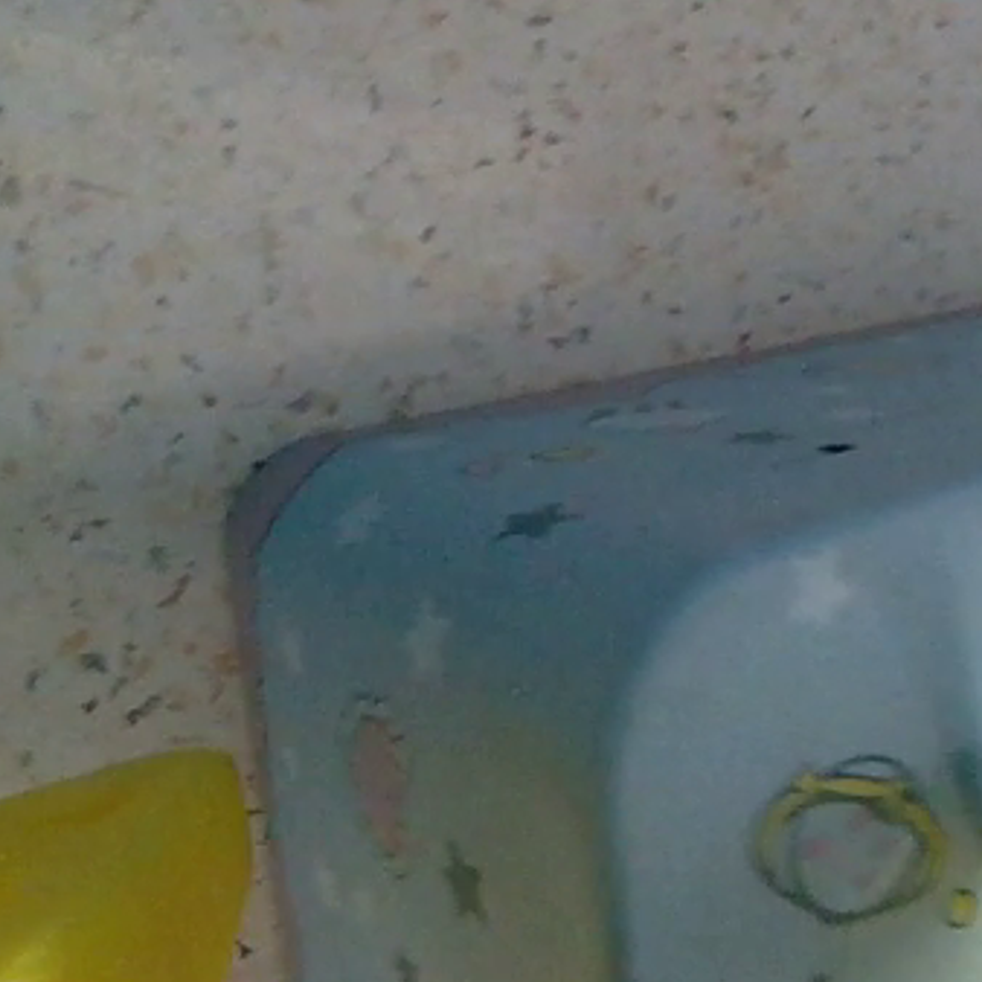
> Is the tin seen at x=896, y=631 positioned less than 53 millimetres from the arm's fingertips? (Y/N)
Y
